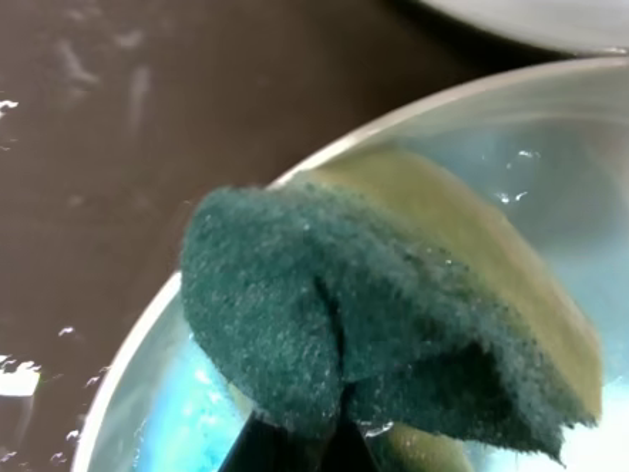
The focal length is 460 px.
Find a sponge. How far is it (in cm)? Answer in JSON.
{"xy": [380, 310], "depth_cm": 8.4}
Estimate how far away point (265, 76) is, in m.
0.08
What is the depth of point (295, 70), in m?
0.08
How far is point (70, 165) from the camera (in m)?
0.08
